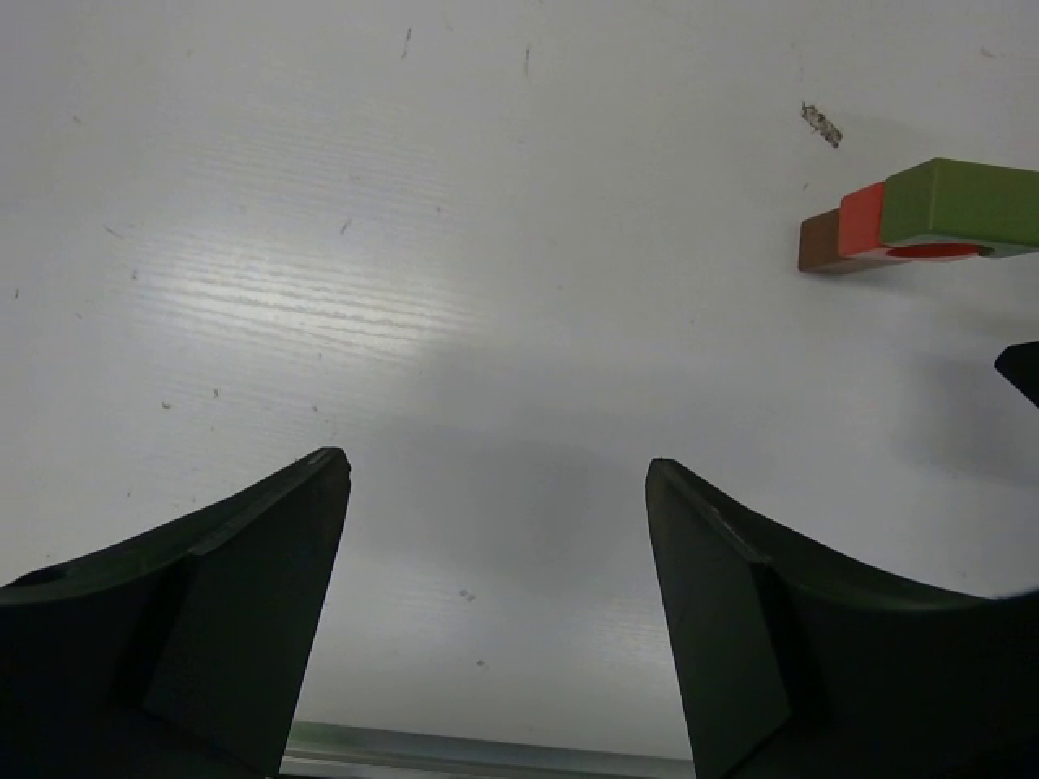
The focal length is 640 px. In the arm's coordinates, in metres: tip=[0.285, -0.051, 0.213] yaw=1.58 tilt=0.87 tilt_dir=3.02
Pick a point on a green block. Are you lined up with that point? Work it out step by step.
Green block: at (944, 202)
Spot straight below the gripper: (455, 417)
Offset right in the image ≈ 0.187 m
Offset up in the image ≈ 0.092 m
Image right, in the arm's axes = (cos(yaw), sin(yaw)) = (cos(1.58), sin(1.58)) = (-0.009, 1.000)
Image up, in the arm's axes = (-sin(yaw), cos(yaw)) = (-1.000, -0.009)
Move = offset right × image right + offset up × image up = 0.187 × (-0.009, 1.000) + 0.092 × (-1.000, -0.009) = (-0.094, 0.186) m
New position = tip + move = (0.285, -0.051) + (-0.094, 0.186) = (0.191, 0.135) m
Length of the move = √((-0.094)² + 0.186²) = 0.208 m
Lined up (within 0.02 m)? 0.208 ≥ 0.02, so no
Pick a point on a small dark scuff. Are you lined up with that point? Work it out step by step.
Small dark scuff: at (817, 120)
Spot straight below the gripper: (455, 417)
Offset right in the image ≈ 0.209 m
Offset up in the image ≈ 0.172 m
Image right, in the arm's axes = (cos(yaw), sin(yaw)) = (cos(1.58), sin(1.58)) = (-0.009, 1.000)
Image up, in the arm's axes = (-sin(yaw), cos(yaw)) = (-1.000, -0.009)
Move = offset right × image right + offset up × image up = 0.209 × (-0.009, 1.000) + 0.172 × (-1.000, -0.009) = (-0.174, 0.207) m
New position = tip + move = (0.285, -0.051) + (-0.174, 0.207) = (0.111, 0.156) m
Length of the move = √((-0.174)² + 0.207²) = 0.270 m
Lined up (within 0.02 m)? 0.270 ≥ 0.02, so no
